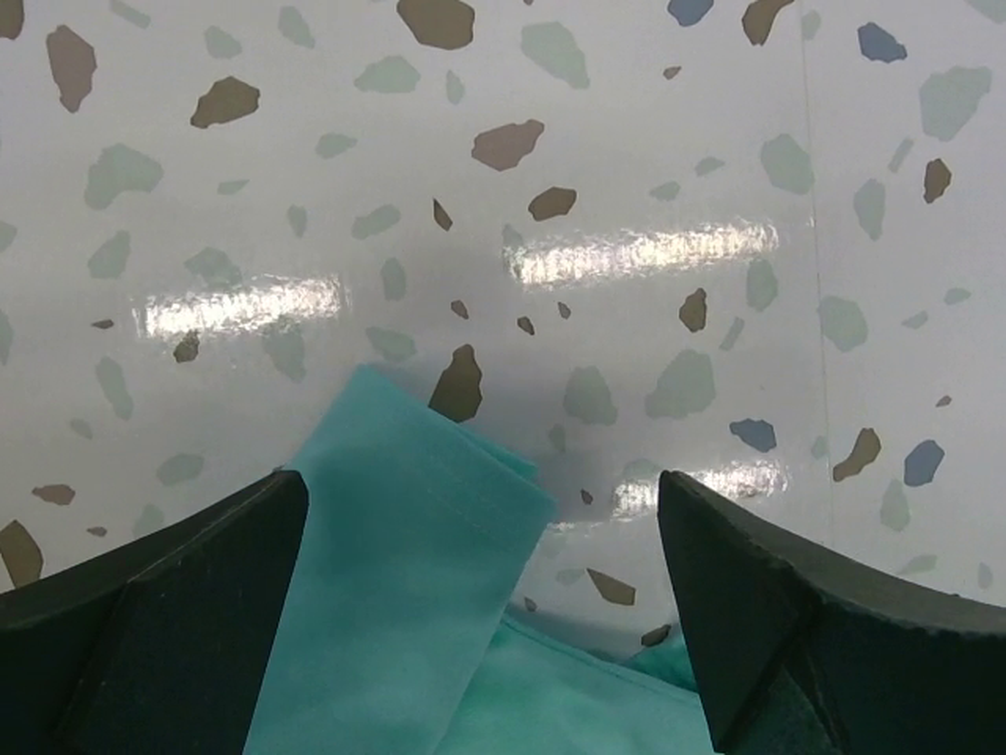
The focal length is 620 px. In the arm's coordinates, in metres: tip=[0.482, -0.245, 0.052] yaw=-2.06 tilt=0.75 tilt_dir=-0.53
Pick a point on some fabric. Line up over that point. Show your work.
Fabric: pixel (400, 659)
Where the gripper would land: (479, 471)
Offset right in the picture ≈ -0.020 m
Offset up in the picture ≈ -0.050 m
Picture right, in the arm's axes = (cos(yaw), sin(yaw)) = (cos(-2.06), sin(-2.06)) = (-0.470, -0.883)
Picture up, in the arm's axes = (-sin(yaw), cos(yaw)) = (0.883, -0.470)
Move = offset right × picture right + offset up × picture up = -0.020 × (-0.470, -0.883) + (-0.050) × (0.883, -0.470) = (-0.035, 0.041) m
New position = tip + move = (0.482, -0.245) + (-0.035, 0.041) = (0.447, -0.204) m
Distance to move = √((-0.035)² + 0.041²) = 0.054 m
Lined up before the move (within 0.02 m)? 0.054 ≥ 0.02, so no
